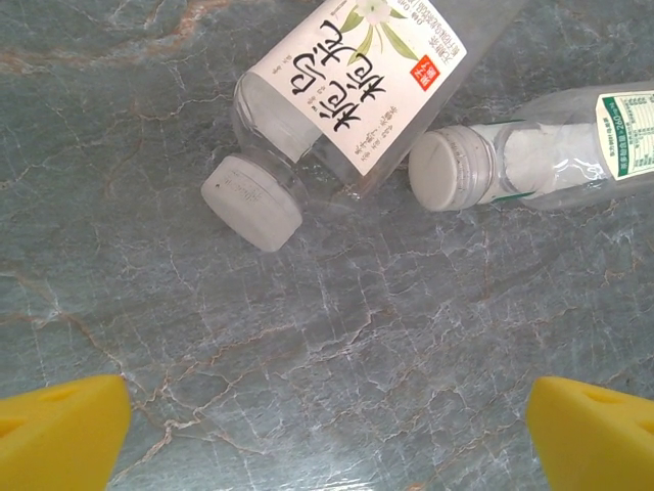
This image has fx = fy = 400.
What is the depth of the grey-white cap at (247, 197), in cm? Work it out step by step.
Physical size ≈ 3.8 cm
Edge pixels: (216, 169), (290, 237)
Apparent size = sqrt((290 - 216)^2 + (237 - 169)^2) = 100 px
Depth = focal length * physical size / apparent size = 400 * 3.8 / 100 = 15.2 cm
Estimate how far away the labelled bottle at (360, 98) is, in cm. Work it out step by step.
Physical size ≈ 6.6 cm
Edge pixels: (287, 36), (413, 143)
Apparent size = sqrt((413 - 287)^2 + (143 - 36)^2) = 165 px
Depth = focal length * physical size / apparent size = 400 * 6.6 / 165 = 16.0 cm
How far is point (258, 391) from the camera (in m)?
0.185
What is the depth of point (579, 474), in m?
0.077
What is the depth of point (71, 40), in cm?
16.6
